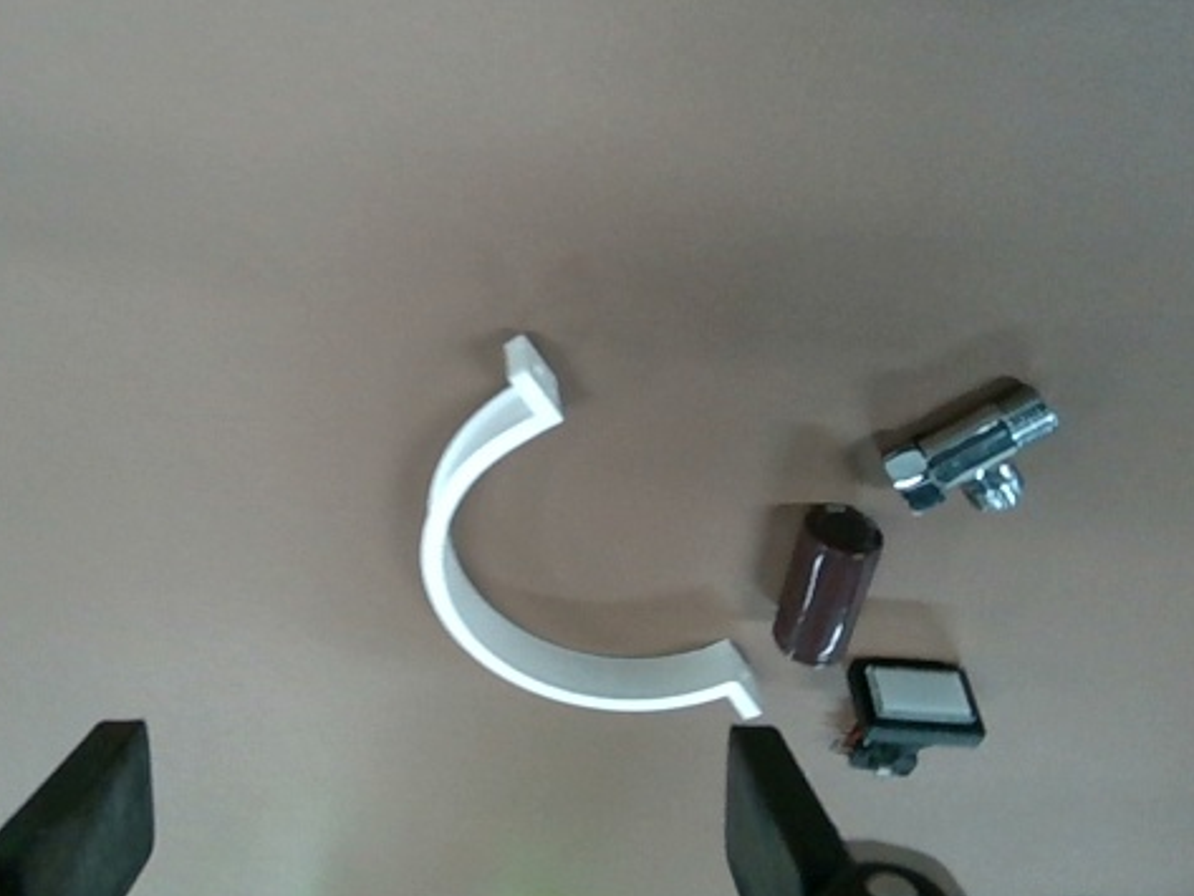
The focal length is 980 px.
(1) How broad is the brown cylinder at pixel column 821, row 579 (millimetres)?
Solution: approx. 30 mm
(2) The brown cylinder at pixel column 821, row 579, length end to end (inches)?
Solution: approx. 2.6 in
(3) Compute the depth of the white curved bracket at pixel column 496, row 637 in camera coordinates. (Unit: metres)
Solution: approx. 0.409 m
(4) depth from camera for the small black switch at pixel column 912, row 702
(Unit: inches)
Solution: approx. 16.1 in
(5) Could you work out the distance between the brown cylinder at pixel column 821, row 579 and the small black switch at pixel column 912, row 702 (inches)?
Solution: approx. 3.5 in
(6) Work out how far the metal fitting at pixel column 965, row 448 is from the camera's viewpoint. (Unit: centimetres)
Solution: approx. 34.6 cm
